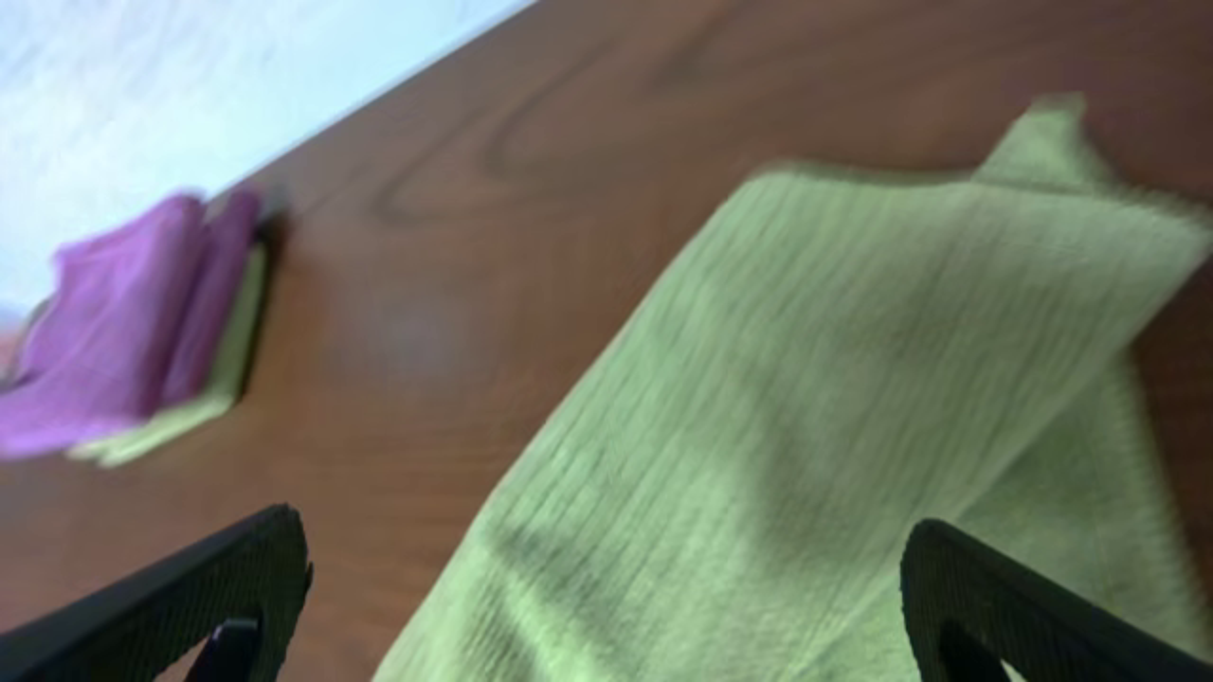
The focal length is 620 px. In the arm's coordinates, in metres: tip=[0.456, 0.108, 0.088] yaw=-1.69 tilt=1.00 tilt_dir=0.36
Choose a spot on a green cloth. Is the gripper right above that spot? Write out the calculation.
Green cloth: at (861, 376)
Spot straight below the gripper: (808, 585)
Gap right in the image ~ 0.022 m
Gap up in the image ~ 0.056 m
Image right, in the arm's axes = (cos(yaw), sin(yaw)) = (cos(-1.69), sin(-1.69)) = (-0.119, -0.993)
Image up, in the arm's axes = (-sin(yaw), cos(yaw)) = (0.993, -0.119)
Move = gap right * image right + gap up * image up = 0.022 * (-0.119, -0.993) + 0.056 * (0.993, -0.119) = (0.053, -0.029) m
Target = tip + move = (0.456, 0.108) + (0.053, -0.029) = (0.509, 0.079) m
Length of the move = sqrt(0.053**2 + (-0.029)**2) = 0.060 m
Lined up (within 0.02 m)? 0.060 >= 0.02, so no
